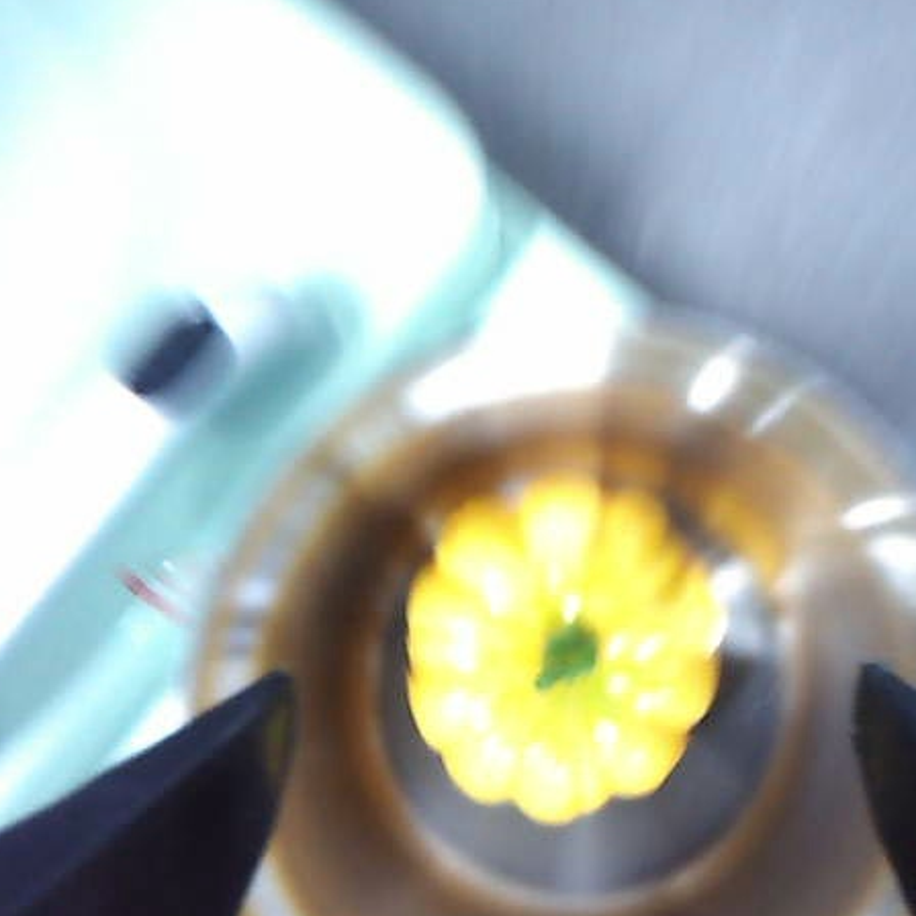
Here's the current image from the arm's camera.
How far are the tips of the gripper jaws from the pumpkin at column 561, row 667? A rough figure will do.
Roughly 8 centimeters.
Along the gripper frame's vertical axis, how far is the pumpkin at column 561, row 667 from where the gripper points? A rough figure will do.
Down: 4 centimeters.
